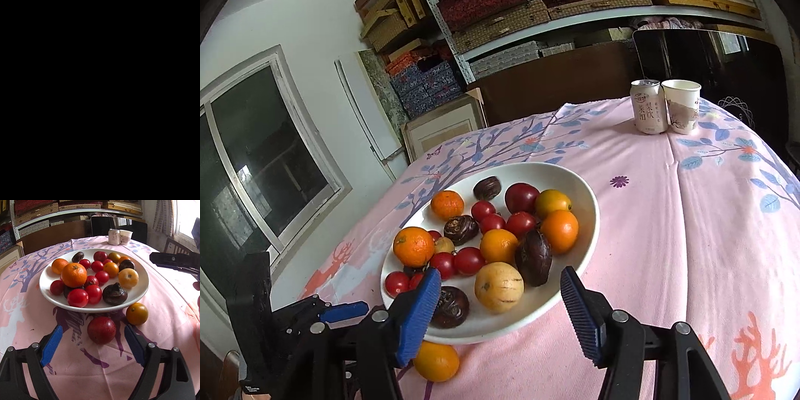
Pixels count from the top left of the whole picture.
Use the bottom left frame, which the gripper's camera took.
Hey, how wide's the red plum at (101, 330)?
Approximately 0.038 m
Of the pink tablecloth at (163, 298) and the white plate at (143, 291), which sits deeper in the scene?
The pink tablecloth
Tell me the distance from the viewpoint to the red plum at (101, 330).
Approximately 0.113 m
